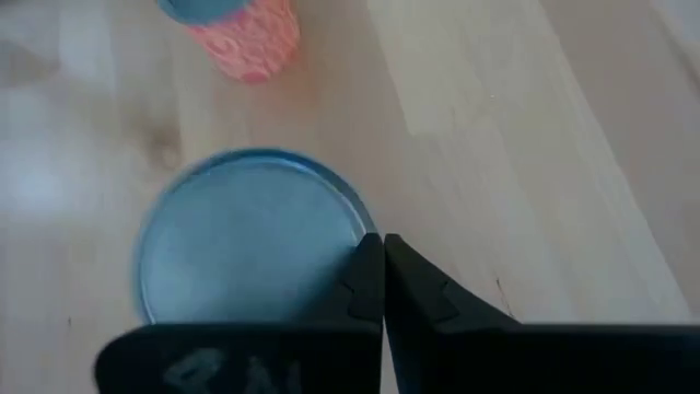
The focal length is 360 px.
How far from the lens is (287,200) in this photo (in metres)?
0.11

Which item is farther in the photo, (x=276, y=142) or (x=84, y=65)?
(x=84, y=65)

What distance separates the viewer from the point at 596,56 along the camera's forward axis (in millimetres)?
189

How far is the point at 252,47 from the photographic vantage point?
0.667 feet

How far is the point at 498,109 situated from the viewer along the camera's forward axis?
19.4 cm

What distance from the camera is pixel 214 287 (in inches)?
4.12

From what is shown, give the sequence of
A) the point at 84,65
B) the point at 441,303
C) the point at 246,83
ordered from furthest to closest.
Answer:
1. the point at 84,65
2. the point at 246,83
3. the point at 441,303

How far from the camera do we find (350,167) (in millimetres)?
204

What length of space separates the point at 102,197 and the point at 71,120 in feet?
0.24

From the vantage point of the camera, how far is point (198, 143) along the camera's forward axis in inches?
9.08

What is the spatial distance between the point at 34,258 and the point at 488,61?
31.8 centimetres

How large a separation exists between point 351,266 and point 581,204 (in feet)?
0.48

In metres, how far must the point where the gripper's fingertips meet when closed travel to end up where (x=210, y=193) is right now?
0.06

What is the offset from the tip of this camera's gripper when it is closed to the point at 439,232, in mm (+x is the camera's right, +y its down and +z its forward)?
(37, 1, 76)

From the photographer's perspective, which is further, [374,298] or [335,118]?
[335,118]

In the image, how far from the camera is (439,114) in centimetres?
20.0

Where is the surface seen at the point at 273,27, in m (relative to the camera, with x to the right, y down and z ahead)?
(-0.043, -0.096, 0.203)

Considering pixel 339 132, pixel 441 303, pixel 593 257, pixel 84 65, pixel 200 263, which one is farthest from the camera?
pixel 84 65

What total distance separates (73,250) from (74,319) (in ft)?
0.14

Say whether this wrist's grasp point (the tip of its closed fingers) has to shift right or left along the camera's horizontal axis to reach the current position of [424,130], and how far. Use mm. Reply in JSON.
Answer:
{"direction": "right", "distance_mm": 33}

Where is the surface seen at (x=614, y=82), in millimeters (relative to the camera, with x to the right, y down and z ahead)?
(139, -59, 184)

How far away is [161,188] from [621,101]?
0.885ft

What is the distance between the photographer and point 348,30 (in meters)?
0.23

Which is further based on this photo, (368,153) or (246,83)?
(246,83)

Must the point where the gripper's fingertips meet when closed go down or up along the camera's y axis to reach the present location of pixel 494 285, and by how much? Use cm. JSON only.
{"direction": "down", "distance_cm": 2.6}

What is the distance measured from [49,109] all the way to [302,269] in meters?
0.28

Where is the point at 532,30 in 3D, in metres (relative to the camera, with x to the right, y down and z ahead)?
(0.105, -0.094, 0.200)
